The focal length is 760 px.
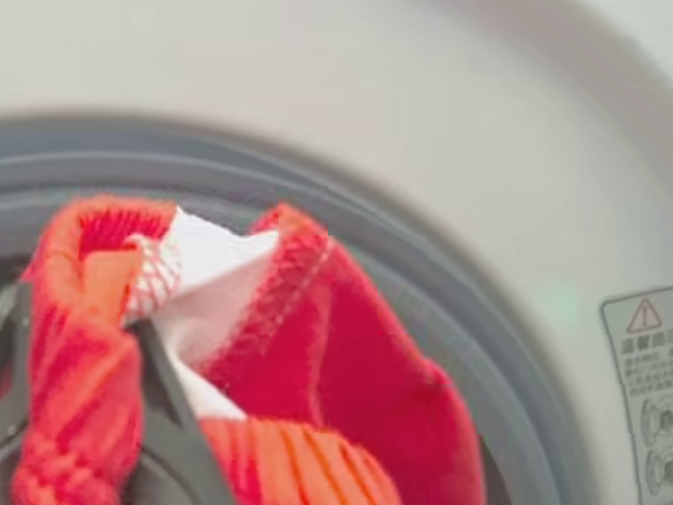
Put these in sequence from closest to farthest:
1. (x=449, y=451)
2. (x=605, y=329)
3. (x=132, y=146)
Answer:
(x=449, y=451) → (x=132, y=146) → (x=605, y=329)

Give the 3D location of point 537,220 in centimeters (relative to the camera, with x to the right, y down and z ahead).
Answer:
(5.0, -0.9, 22.4)

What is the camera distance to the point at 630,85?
0.212 m

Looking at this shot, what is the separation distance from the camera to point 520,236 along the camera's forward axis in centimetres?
22.3

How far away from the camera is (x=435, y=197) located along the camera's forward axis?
209 mm

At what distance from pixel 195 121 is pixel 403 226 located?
6.0cm

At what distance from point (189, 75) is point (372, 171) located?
5.2 centimetres

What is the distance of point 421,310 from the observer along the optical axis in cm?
20.9

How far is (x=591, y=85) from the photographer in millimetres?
211

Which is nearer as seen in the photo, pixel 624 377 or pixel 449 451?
pixel 449 451

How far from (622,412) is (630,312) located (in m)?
0.030

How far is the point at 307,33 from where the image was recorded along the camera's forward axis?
0.602 feet

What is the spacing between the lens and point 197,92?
0.176 m

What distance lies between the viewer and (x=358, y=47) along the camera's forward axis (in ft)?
0.622

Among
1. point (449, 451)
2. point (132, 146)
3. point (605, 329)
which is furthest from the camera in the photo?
point (605, 329)

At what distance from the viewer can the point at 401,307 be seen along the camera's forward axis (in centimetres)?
20.7

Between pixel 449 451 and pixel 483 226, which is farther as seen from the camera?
pixel 483 226

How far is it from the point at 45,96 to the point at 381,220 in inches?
3.47

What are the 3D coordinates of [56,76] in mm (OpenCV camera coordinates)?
(-61, -39, 162)

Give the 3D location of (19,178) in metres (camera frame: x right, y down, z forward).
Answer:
(-0.071, -0.016, 0.164)

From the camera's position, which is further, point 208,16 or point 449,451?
point 208,16

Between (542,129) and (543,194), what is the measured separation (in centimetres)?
1.8

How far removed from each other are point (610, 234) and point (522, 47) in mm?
60
